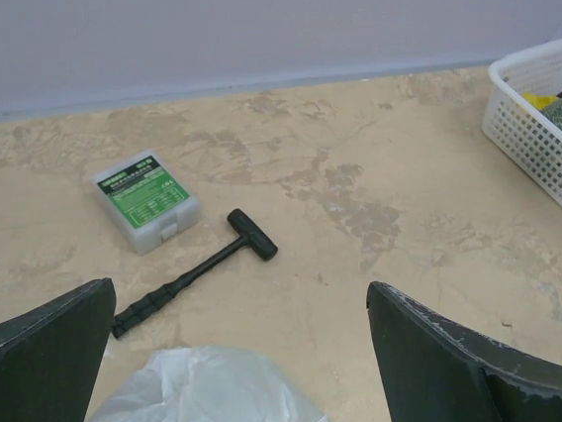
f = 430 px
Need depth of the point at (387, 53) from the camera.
approx. 76.0 cm
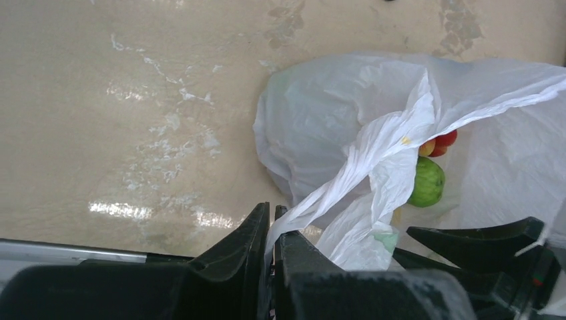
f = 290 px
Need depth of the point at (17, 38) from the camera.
approx. 28.2 cm
